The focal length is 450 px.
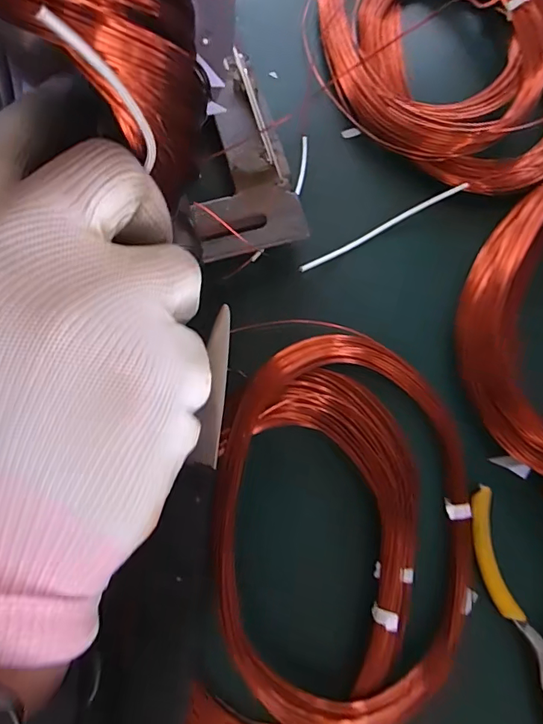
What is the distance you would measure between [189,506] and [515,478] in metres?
0.15

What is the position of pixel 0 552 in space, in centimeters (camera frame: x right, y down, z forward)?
(-6.2, 4.3, 10.3)

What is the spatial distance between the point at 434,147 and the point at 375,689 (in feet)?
0.84

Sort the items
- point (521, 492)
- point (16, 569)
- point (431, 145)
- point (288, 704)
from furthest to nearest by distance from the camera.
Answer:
point (431, 145) > point (521, 492) > point (288, 704) > point (16, 569)

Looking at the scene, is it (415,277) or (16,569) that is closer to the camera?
(16,569)

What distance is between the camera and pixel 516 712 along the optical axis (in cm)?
20.6

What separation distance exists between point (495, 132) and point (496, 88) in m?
0.04

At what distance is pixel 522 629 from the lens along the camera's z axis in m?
0.20

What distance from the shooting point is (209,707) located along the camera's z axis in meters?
0.19

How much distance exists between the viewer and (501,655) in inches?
8.20

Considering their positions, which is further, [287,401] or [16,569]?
[287,401]

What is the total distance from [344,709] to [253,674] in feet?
0.12

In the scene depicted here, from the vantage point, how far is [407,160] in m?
0.25

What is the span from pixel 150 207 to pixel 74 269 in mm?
32

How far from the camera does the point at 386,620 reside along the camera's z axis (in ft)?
0.63

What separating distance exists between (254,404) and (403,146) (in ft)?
0.54

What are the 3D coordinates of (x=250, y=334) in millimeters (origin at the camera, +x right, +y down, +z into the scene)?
(-11, -15, 227)

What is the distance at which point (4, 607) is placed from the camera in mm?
99

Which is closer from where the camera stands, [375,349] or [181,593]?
[181,593]

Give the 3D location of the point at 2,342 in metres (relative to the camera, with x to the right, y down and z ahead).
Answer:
(-0.062, -0.005, 0.101)

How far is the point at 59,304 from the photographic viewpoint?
0.10m

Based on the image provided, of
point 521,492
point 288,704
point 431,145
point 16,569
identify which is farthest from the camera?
point 431,145

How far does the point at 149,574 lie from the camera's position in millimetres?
185
